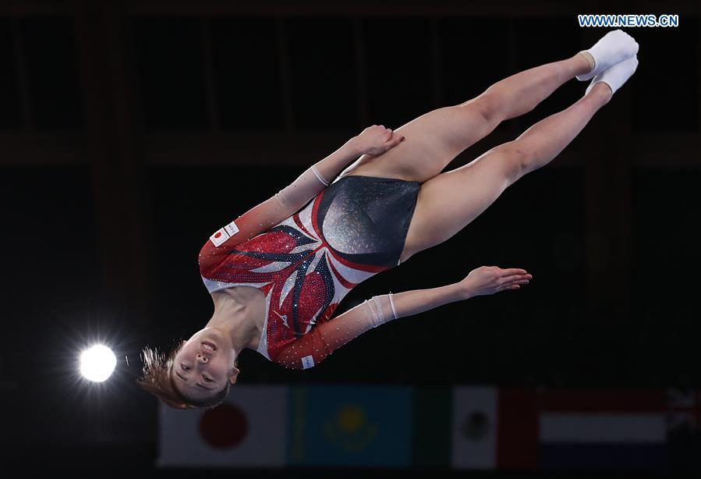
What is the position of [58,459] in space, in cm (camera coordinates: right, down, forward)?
(-268, 201, 1437)

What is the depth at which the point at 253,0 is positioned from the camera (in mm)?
14023

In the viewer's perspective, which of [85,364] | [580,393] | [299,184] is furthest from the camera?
[580,393]

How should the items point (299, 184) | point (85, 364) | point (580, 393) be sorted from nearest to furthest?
point (299, 184) < point (85, 364) < point (580, 393)

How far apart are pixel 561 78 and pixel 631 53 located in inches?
28.9

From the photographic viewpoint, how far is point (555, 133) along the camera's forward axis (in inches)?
291

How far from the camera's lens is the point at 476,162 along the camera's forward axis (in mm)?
7344

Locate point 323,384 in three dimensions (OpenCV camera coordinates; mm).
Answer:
(-244, 1292, 13984)

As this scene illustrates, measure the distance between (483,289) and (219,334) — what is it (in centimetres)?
118

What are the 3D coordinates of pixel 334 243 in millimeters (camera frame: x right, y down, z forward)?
(-74, 16, 7094)

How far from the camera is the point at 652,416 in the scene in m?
13.6

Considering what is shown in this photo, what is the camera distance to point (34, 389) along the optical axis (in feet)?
47.3

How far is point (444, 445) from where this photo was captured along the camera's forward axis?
13828mm

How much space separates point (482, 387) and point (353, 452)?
1279 mm

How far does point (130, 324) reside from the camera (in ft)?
48.2

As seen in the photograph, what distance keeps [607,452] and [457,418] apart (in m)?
1.35

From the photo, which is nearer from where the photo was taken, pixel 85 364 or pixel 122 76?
pixel 85 364

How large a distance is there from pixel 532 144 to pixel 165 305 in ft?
28.9

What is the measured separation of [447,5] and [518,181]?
2.16 meters

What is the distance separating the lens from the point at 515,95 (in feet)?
24.2

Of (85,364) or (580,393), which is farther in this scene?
(580,393)

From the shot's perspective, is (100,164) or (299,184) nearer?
(299,184)

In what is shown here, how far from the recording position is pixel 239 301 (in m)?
7.02
